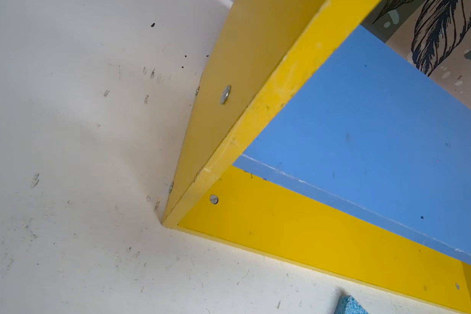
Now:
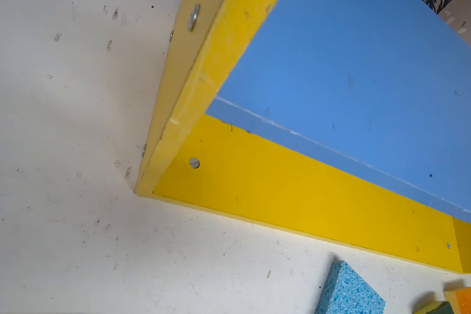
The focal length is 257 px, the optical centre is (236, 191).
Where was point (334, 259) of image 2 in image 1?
[341, 293]
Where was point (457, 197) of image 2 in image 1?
[448, 237]
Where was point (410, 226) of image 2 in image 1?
[417, 265]
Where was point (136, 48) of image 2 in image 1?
[168, 101]
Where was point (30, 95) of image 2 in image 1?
[82, 140]
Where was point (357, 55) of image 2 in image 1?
[354, 116]
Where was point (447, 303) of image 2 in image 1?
out of view
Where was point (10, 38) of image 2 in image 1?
[70, 95]
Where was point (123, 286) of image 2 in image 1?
[148, 308]
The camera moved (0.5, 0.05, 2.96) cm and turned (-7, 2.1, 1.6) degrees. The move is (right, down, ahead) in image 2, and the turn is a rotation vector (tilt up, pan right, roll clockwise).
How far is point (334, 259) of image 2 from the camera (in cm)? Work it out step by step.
Same point in image 1: (341, 293)
Lens distortion: small, but non-square pixels can throw off triangulation
Depth by eye: about 30.2 cm
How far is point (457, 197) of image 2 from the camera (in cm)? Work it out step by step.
Same point in image 1: (448, 237)
Lens distortion: small
With the camera's turn undone = (448, 237) rotated by (7, -2.1, -1.6) degrees = (431, 199)
Disparity in x = 431 - 457 = -26 px
Pixels from centre = 431 - 236 = 195 px
Depth = (focal length * move right - pixels from centre * move ahead) / disparity = (257 * 0.5 - 195 * 2.96) / (-26) = (128.5 - 577.2) / (-26) = -448.7 / (-26) = 17.3 cm
